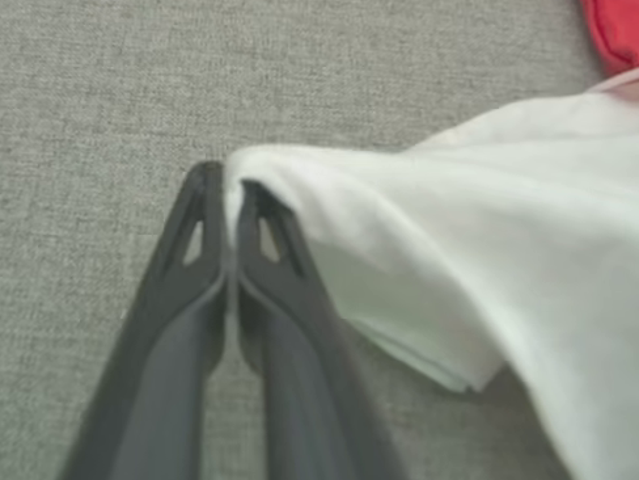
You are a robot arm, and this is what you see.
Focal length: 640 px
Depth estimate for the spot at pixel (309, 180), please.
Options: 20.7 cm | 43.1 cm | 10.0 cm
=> 10.0 cm
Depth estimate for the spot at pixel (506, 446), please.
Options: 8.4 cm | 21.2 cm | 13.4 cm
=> 13.4 cm
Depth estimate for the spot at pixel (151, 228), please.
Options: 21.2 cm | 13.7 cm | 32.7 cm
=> 13.7 cm
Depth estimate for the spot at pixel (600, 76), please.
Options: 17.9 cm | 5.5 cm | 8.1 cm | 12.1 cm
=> 17.9 cm
